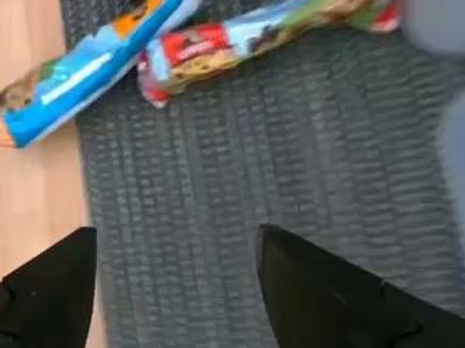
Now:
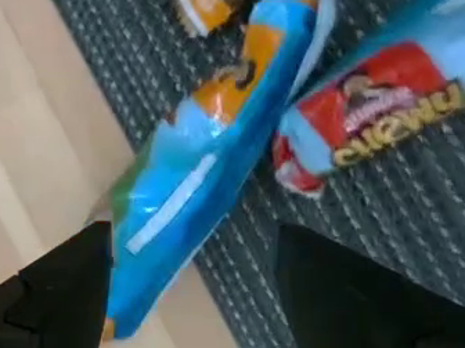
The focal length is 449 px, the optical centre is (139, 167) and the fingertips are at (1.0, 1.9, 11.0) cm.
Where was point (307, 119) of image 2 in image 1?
[162, 46]
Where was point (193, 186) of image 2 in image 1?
[93, 69]
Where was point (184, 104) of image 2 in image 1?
[105, 26]
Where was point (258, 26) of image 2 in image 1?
out of view
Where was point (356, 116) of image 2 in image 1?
[186, 51]
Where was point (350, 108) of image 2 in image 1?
[184, 45]
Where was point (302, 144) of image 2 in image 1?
[156, 60]
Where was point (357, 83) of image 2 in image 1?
[190, 33]
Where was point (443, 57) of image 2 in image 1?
[230, 31]
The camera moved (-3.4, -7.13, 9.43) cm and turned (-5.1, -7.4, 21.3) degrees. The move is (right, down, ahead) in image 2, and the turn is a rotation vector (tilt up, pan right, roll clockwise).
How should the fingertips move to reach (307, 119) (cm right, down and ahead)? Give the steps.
In image 1: (162, 46)
Lens distortion: small
With the camera's turn undone = (162, 46) rotated by (5.1, 7.4, -21.3) degrees = (166, -9)
Disparity in x = 166 − 307 = -141 px
Pixels from centre = 166 − 139 = 27 px
Depth = (focal length × move right − pixels from centre × move ahead) / disparity = (449 × (-3.4) − 27 × 9.43) / (-141) = (-1526.6 − 254.61) / (-141) = -1781.21 / (-141) = 12.6 cm
Right of the camera = (x − centre x) × depth / focal length = (307 − 139) × 12.6 / 449 = 4.7 cm
Down from the camera = (y − centre y) × depth / focal length = (119 − 167) × 12.6 / 449 = -1.3 cm
Offset = (right, down, depth) − fingertips = (4.7, -1.3, 12.6) − (1.0, 1.9, 11.0) = (3.7, -3.2, 1.6) cm
Between the fingers? no
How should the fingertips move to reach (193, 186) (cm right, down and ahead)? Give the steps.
In image 1: (93, 69)
Lens distortion: small
With the camera's turn undone = (93, 69) rotated by (5.1, 7.4, -21.3) degrees = (109, 41)
Disparity in y = 41 − 186 = -145 px
Pixels from centre = 41 − 167 = -126 px
Depth = (focal length × move down − pixels from centre × move ahead) / disparity = (449 × (-7.13) − (-126) × 9.43) / (-145) = (-3201.37 − (-1188.18)) / (-145) = -2013.19 / (-145) = 13.9 cm
Right of the camera = (x − centre x) × depth / focal length = (193 − 139) × 13.9 / 449 = 1.7 cm
Down from the camera = (y − centre y) × depth / focal length = (186 − 167) × 13.9 / 449 = 0.6 cm
Offset = (right, down, depth) − fingertips = (1.7, 0.6, 13.9) − (1.0, 1.9, 11.0) = (0.7, -1.3, 2.9) cm
Between the fingers? no
